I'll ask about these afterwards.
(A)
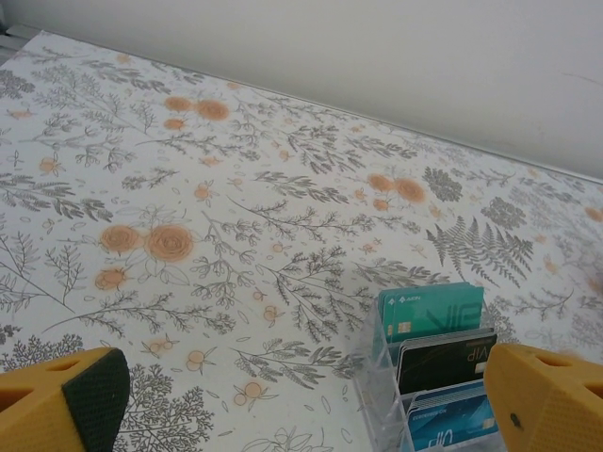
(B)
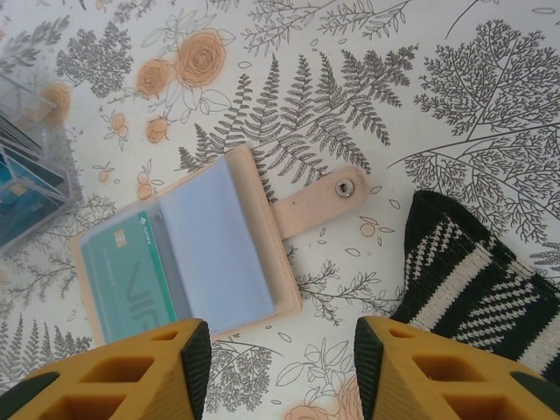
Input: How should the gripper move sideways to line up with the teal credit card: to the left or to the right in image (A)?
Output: right
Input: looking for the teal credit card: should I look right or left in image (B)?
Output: left
